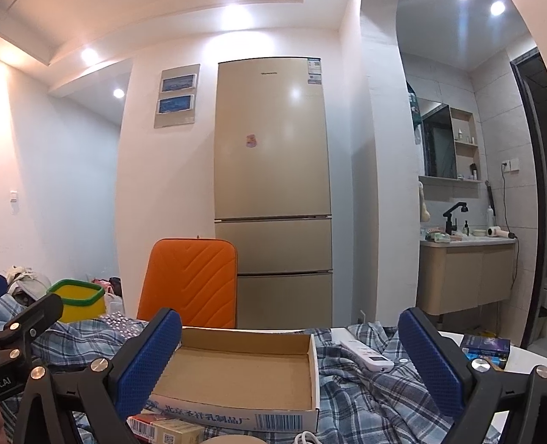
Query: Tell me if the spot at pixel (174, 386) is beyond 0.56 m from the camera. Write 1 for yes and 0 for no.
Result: 0
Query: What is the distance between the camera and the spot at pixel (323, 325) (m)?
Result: 1.13 m
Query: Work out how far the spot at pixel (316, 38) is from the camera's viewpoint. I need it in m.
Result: 1.63 m
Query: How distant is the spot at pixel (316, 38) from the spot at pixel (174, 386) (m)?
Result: 2.18 m
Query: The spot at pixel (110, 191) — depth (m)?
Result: 3.08 m
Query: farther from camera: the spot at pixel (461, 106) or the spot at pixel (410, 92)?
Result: The spot at pixel (461, 106)
